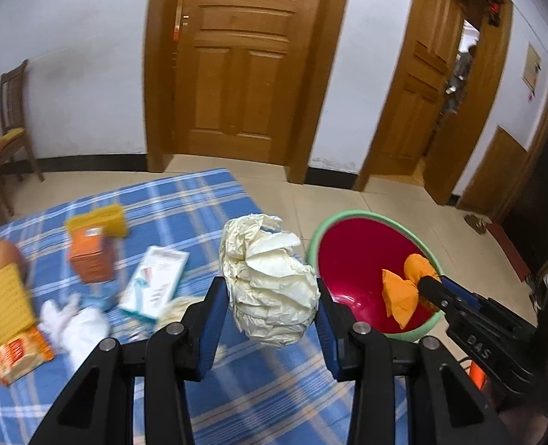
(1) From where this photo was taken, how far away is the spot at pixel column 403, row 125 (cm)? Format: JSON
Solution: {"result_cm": 155.4}
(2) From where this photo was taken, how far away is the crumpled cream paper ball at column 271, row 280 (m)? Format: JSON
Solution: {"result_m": 0.104}
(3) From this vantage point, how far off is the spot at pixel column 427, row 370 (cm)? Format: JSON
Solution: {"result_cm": 5.0}
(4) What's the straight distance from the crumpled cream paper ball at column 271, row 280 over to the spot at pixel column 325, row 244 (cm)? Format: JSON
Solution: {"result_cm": 32.5}
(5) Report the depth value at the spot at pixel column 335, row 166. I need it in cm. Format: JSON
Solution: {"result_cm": 142.7}
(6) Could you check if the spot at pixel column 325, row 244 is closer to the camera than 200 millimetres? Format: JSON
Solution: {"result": false}
